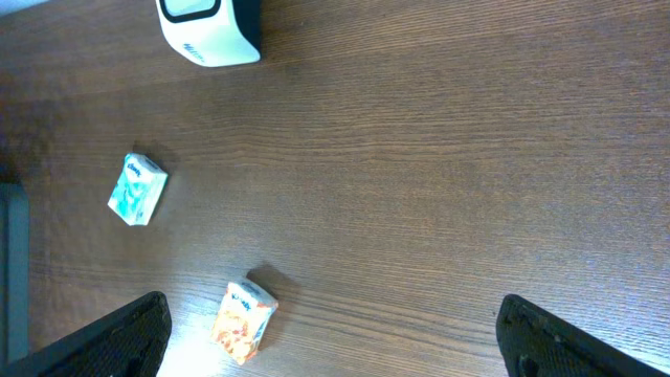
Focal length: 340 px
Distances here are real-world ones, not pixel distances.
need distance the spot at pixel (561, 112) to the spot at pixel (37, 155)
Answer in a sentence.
The distance from the spot at pixel (561, 112) to the spot at pixel (37, 155) is 699 mm.

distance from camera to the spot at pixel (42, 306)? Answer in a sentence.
From the lens, the spot at pixel (42, 306) is about 527 mm away.

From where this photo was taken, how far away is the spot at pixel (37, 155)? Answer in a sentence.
Relative to the camera, the spot at pixel (37, 155) sits at a depth of 531 mm.

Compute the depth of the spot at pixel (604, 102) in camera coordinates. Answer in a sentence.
From the lens, the spot at pixel (604, 102) is about 257 mm away.

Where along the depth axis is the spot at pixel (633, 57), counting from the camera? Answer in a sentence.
In this image, the depth of the spot at pixel (633, 57) is roughly 250 mm.

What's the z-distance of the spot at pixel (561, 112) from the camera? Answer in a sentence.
The depth of the spot at pixel (561, 112) is 267 mm.

